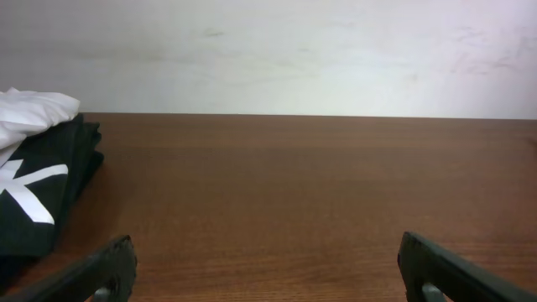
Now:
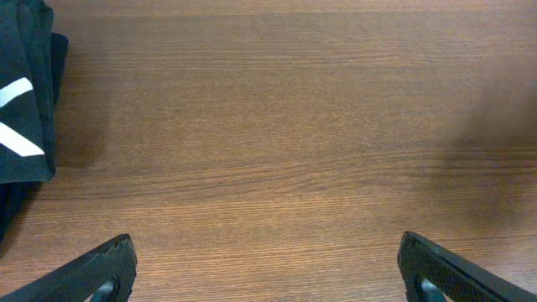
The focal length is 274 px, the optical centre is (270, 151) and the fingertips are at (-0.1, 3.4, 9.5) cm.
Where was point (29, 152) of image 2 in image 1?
[42, 220]
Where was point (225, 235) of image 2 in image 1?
out of view
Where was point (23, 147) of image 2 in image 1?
[39, 214]
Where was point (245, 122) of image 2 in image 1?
[251, 219]
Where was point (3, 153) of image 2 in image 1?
[19, 217]
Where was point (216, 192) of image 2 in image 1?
[217, 281]
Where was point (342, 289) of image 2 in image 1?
out of view
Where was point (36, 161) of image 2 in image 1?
[44, 232]
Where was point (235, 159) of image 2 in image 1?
[239, 250]
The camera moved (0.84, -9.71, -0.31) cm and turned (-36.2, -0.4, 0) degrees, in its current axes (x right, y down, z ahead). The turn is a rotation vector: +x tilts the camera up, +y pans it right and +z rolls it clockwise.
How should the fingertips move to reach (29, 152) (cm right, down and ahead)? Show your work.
In image 1: (42, 220)
Lens distortion: small
Without the rotation = (42, 220) rotated by (36.2, 0.4, 0) degrees = (35, 40)
Parallax in y = 40 - 152 = -112 px
Pixels from centre = 40 - 151 = -111 px
Depth = (focal length · move down - pixels from centre · move ahead) / parallax = (274 · (-9.71) - (-111) · (-0.31)) / (-112) = (-2660.54 - 34.41) / (-112) = -2694.95 / (-112) = 24.1 cm
Right of the camera ≈ -21.5 cm
Down from the camera ≈ 0.1 cm
Offset = (right, down, depth) - fingertips = (-21.5, 0.1, 24.1) - (-0.1, 3.4, 9.5) = (-21.4, -3.3, 14.6) cm
Between the fingers? no
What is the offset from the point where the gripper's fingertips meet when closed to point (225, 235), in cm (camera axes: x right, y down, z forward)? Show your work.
In image 1: out of view, so can't triangulate
Depth ≈ 27.4 cm
Right of the camera = (x - centre x) · depth / focal length = (225 - 270) · 27.4 / 274 = -4.5 cm
Down from the camera = (y - centre y) · depth / focal length = (235 - 151) · 27.4 / 274 = 8.4 cm
Offset = (right, down, depth) - fingertips = (-4.5, 8.4, 27.4) - (-0.1, 3.4, 9.5) = (-4.4, 5.0, 17.9) cm
Between the fingers? no
